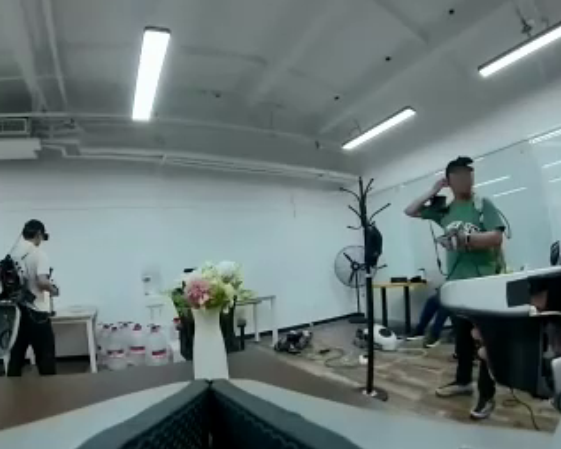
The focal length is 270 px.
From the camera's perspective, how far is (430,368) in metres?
2.244

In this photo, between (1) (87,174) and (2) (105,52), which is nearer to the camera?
(2) (105,52)

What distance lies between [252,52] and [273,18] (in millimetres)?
521

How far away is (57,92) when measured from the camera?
230.8 centimetres

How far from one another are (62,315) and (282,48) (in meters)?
3.815

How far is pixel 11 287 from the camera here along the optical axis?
1344mm

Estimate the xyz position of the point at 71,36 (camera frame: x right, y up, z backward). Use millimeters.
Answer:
(-1856, 1932, -1804)

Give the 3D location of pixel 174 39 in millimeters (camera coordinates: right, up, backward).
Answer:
(-1004, 2012, -2422)

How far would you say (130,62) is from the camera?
245.9 centimetres

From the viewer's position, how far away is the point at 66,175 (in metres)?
2.737

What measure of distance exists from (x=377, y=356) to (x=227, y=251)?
234.4cm

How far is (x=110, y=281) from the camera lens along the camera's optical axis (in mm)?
2781

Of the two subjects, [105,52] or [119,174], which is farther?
[119,174]

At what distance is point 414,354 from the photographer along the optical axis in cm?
267.9

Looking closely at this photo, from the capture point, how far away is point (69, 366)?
207.7 centimetres

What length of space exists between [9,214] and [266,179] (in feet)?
12.592

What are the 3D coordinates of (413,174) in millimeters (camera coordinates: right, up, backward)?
(2159, 819, -4366)

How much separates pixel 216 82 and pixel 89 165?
2.046 meters

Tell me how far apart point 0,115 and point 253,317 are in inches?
156.49

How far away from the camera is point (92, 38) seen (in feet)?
6.392

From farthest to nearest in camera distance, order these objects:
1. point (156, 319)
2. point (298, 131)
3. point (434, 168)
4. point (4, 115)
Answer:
point (298, 131), point (434, 168), point (156, 319), point (4, 115)

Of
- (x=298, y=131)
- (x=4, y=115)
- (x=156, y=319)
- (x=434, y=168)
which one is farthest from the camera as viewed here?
(x=298, y=131)

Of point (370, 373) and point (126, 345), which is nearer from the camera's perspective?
point (370, 373)
